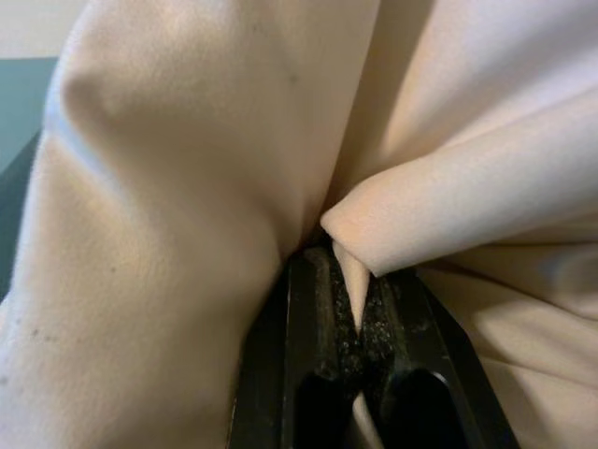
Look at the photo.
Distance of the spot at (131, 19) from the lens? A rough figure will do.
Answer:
6 centimetres
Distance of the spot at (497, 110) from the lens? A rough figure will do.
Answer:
6 centimetres
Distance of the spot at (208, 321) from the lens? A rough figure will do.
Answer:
6 centimetres
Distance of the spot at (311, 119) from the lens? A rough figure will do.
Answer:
7 centimetres
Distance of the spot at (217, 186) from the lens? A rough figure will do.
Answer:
6 centimetres
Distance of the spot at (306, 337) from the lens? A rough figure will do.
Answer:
6 centimetres
